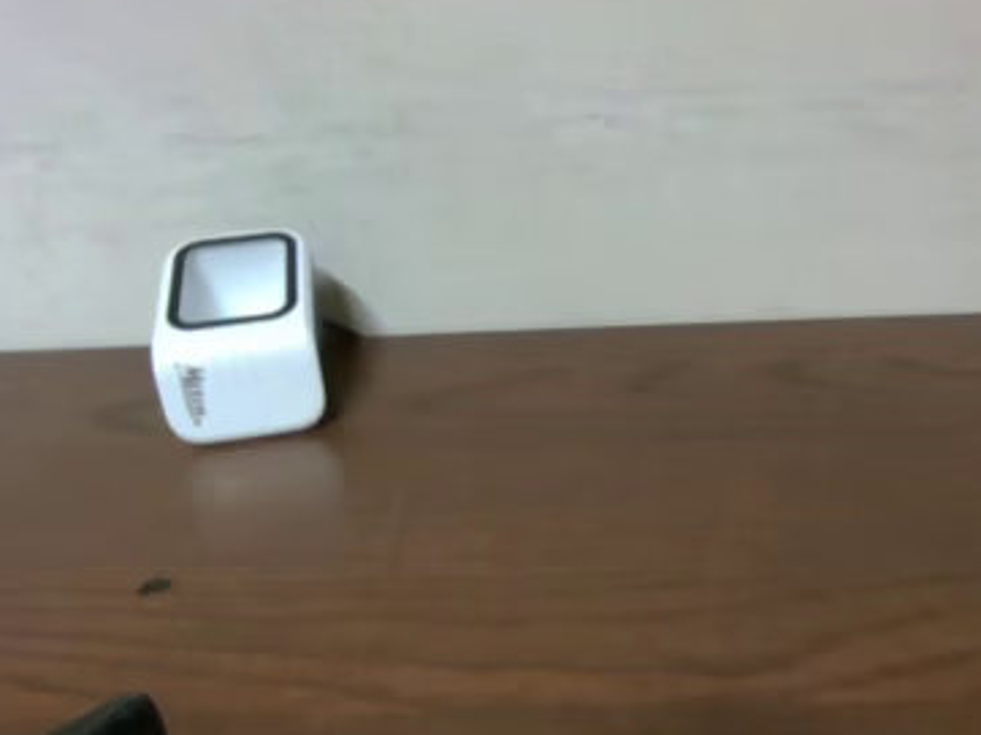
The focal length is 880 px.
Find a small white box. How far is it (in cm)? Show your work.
Position in the image: (239, 326)
Opposite edges: (153, 348), (317, 326)
Size in the image = sqrt((317 - 153)^2 + (348 - 326)^2) = 165 px
Real size ≈ 8.6 cm
Distance = focal length * real size / size in the image = 880 * 8.6 / 165 = 45.9 cm
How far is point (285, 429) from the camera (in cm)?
49.5
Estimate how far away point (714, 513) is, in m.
0.414
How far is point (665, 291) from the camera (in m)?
0.592
